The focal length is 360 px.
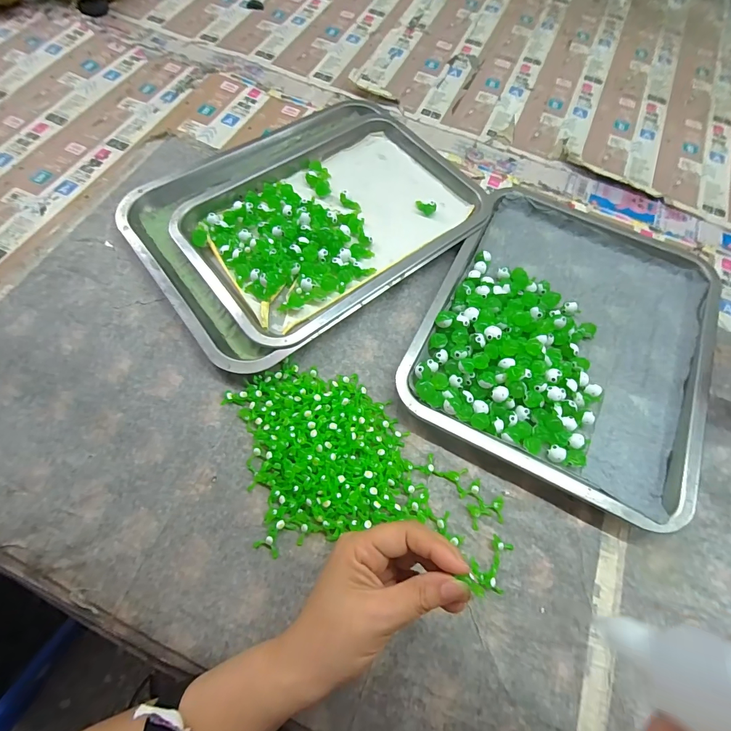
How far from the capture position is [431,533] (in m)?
0.217

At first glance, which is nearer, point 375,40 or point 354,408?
point 354,408

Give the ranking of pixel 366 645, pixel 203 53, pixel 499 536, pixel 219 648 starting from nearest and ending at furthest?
pixel 366 645 < pixel 219 648 < pixel 499 536 < pixel 203 53

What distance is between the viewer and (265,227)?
15.27 inches

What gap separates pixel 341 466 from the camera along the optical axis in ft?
0.995

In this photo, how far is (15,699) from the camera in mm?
694

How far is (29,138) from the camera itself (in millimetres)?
444

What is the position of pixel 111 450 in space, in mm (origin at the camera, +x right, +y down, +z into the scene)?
(-212, 71, 302)

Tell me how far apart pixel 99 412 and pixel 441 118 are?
54.1 cm

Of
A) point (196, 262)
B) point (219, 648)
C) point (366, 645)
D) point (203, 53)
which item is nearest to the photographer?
point (366, 645)

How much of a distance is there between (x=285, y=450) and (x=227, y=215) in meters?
0.264

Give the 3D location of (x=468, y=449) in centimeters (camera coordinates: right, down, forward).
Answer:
(9.2, 7.5, 32.5)

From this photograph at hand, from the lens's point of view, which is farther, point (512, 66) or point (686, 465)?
point (512, 66)

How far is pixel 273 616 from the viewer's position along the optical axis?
0.866ft

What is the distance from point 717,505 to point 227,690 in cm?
40.5

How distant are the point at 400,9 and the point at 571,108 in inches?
12.84

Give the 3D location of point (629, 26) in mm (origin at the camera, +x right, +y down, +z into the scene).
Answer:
(436, -560, 597)

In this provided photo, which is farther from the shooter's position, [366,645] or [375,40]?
[375,40]

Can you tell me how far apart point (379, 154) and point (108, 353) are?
38.0 centimetres

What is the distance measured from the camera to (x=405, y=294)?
1.256 feet

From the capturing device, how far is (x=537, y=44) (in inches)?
22.51

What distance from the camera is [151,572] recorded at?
27.1cm

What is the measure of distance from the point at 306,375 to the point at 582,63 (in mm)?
653
